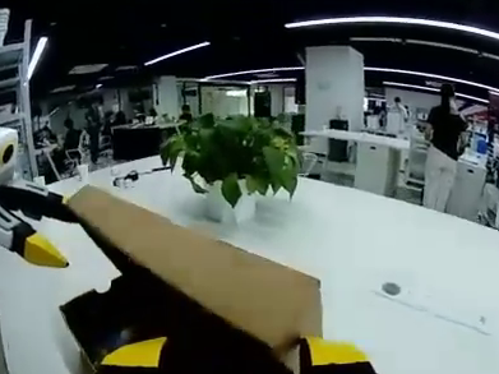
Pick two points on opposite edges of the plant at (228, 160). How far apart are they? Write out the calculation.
True size ≈ 34.7 cm
Edges: (162, 158), (297, 163)
Size in pixels = sqrt((297 - 162)^2 + (163 - 158)^2) = 135 px
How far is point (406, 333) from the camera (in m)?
0.337
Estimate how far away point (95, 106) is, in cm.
544.0
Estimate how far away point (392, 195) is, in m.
2.937
